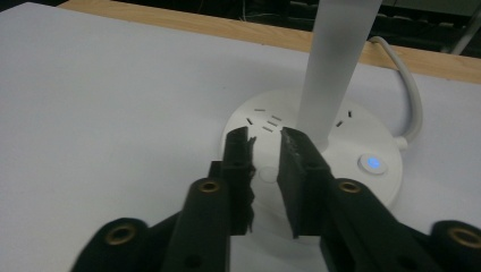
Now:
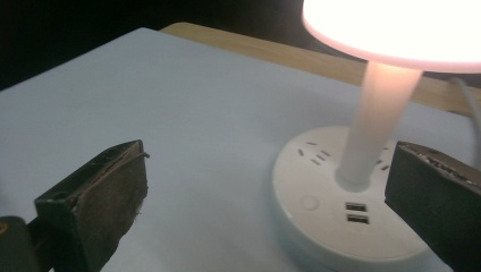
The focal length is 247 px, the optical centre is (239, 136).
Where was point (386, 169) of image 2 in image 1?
[340, 125]
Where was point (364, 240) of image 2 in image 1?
hidden
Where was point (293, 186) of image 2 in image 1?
hidden
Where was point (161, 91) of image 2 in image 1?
[66, 76]
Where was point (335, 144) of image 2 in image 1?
[284, 107]
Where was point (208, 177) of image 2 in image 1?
[142, 169]
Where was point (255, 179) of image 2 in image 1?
[201, 162]
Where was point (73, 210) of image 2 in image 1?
on the gripper
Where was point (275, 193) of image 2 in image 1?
hidden
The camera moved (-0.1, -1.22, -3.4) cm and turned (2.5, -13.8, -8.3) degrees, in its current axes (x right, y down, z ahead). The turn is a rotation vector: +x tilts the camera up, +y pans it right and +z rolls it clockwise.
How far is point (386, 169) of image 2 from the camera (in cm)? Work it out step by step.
Match in image 1: (340, 125)
Lens distortion: small
Without the rotation = (340, 125) rotated by (-2.5, 13.8, 8.3) degrees = (418, 157)
Disparity in x = 418 - 386 = 32 px
Pixels from centre = 418 - 239 = 179 px
Depth = (focal length * move right - pixels from centre * move ahead) / disparity = (247 * (-0.1) - 179 * (-3.4)) / 32 = (-24.7 - (-608.6)) / 32 = 583.9 / 32 = 18.2 cm
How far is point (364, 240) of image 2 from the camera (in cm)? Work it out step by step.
Match in image 1: hidden, so can't triangulate
Depth ≈ 14.8 cm
